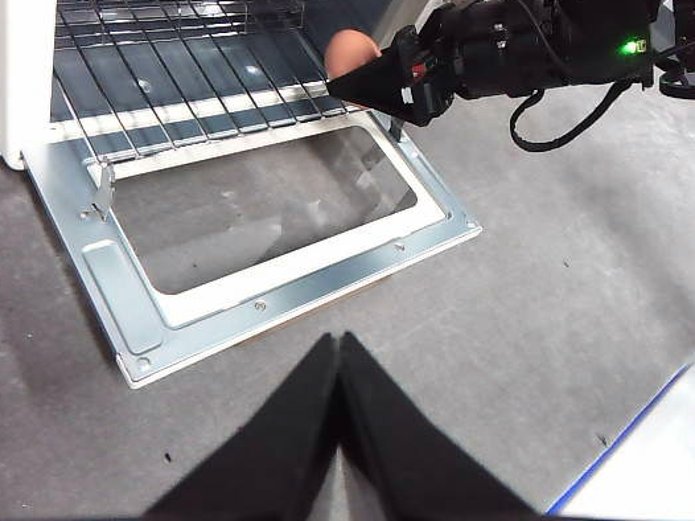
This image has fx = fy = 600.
<question>What's the approach distance from the fingertips to the egg?</question>
<answer>35.7 cm</answer>
<question>Where do I need to move, side to side and up and down, to be pointing at the egg?</question>
<answer>0.9 cm right, then 2.1 cm up</answer>
